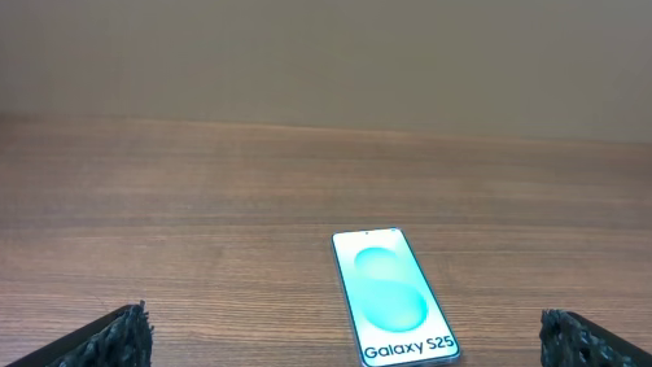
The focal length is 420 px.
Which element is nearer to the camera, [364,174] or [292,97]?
[364,174]

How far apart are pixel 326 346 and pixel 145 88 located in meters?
0.458

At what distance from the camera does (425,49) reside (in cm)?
55.8

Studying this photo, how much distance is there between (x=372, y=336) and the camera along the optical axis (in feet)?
0.949

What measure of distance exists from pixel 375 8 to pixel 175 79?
28.3 centimetres

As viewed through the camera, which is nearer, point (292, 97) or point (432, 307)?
point (432, 307)

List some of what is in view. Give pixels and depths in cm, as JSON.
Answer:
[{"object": "plain tan wall", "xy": [354, 25], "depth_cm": 54.3}]

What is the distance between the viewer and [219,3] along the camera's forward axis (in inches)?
20.97

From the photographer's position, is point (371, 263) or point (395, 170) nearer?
point (371, 263)

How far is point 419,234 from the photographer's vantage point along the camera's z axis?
1.325 ft

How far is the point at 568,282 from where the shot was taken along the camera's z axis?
0.350 meters

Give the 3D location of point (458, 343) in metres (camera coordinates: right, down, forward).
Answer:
(0.095, 0.114, 0.294)

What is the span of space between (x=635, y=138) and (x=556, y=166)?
20.0 centimetres

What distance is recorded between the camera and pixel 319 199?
0.450 meters

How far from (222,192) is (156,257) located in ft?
0.359

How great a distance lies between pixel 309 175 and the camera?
49.0 cm

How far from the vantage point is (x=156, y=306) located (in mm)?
318

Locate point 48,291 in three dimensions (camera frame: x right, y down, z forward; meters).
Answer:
(-0.207, 0.081, 0.328)
